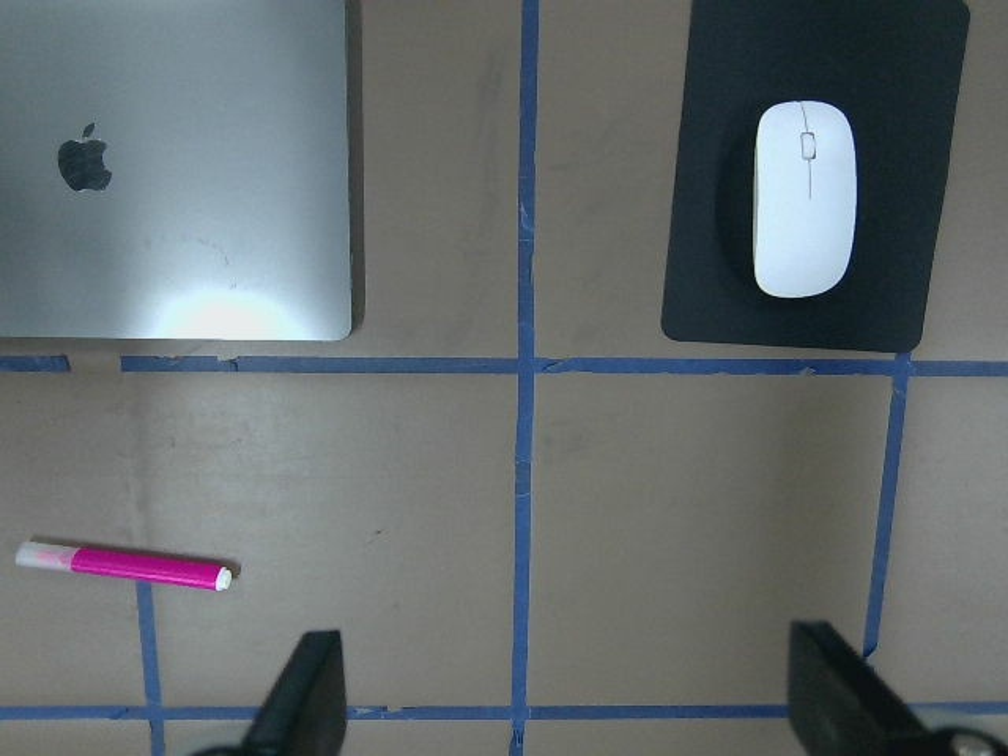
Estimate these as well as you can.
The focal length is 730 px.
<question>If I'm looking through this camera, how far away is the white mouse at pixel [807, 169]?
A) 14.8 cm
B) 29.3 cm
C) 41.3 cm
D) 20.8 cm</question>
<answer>C) 41.3 cm</answer>
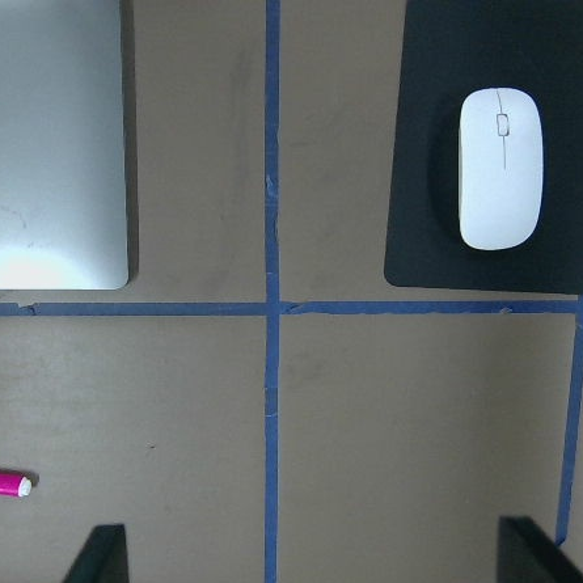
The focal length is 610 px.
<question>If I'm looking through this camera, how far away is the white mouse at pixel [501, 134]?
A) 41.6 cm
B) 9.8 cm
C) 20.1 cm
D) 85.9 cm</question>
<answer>A) 41.6 cm</answer>
